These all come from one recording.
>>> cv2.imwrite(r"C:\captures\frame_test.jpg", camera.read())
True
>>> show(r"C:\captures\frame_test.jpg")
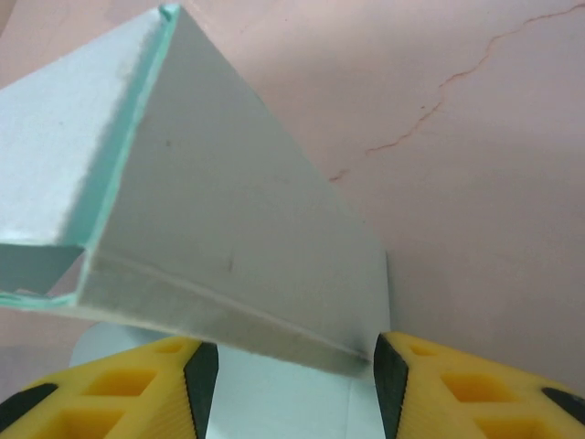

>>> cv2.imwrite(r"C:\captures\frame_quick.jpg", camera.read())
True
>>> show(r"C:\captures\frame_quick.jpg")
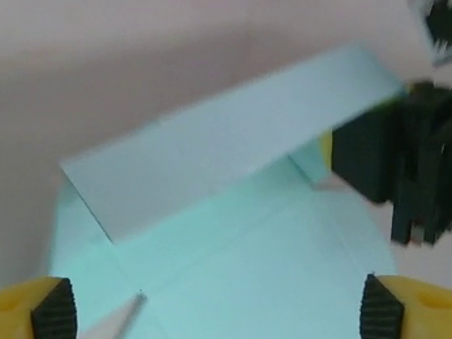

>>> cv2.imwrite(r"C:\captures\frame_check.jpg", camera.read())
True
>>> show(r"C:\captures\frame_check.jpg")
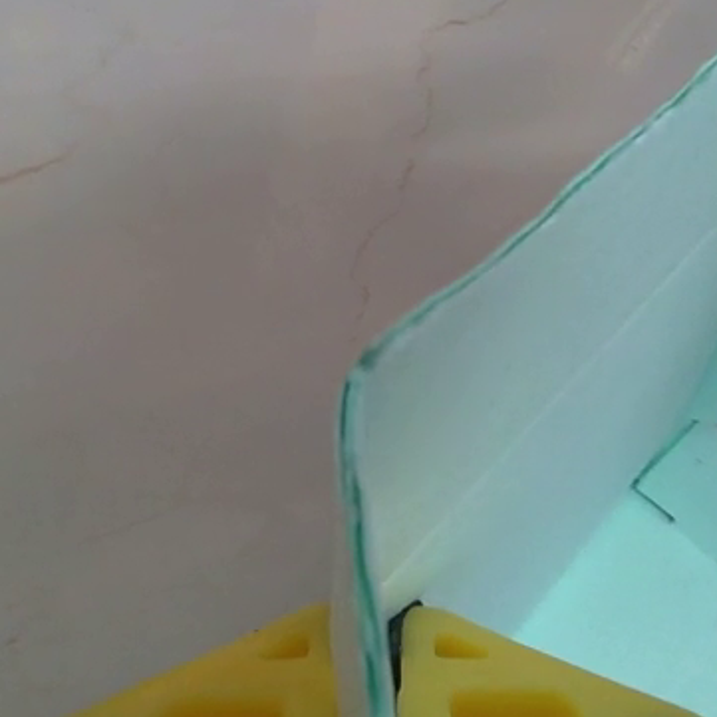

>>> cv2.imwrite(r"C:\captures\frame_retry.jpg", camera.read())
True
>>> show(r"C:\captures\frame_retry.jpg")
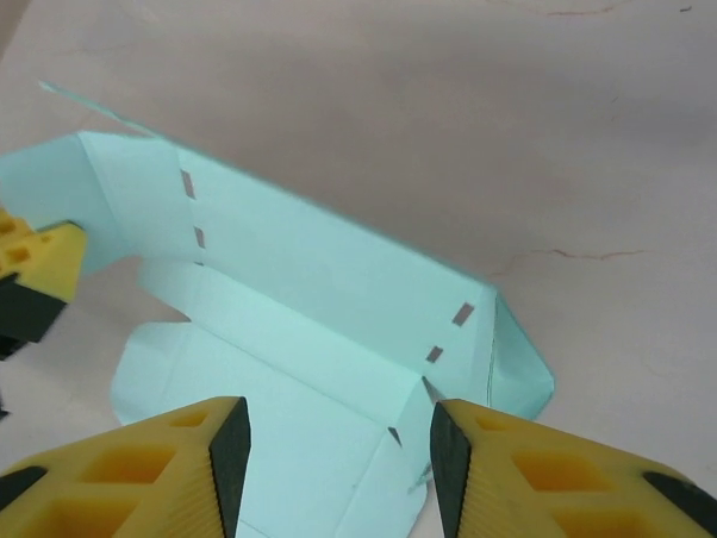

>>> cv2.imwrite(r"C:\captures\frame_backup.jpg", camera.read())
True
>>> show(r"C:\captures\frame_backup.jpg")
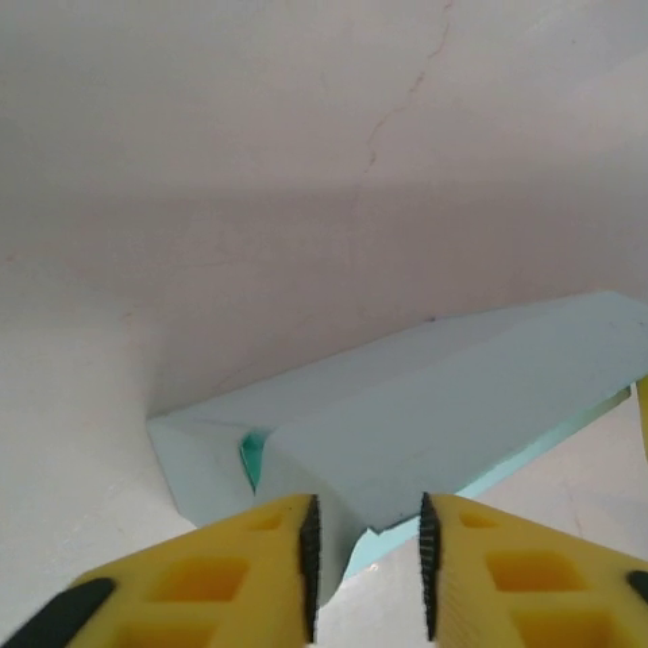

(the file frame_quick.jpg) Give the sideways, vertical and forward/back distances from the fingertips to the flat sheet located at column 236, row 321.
In gripper coordinates, the offset from the fingertips to the flat sheet located at column 236, row 321 is 1.2 centimetres right, 15.8 centimetres down and 13.8 centimetres forward.
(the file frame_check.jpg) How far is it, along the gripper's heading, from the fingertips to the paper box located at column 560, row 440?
Counting only the direction the gripper points, the paper box located at column 560, row 440 is ahead of the jaw tips by 4.2 centimetres.
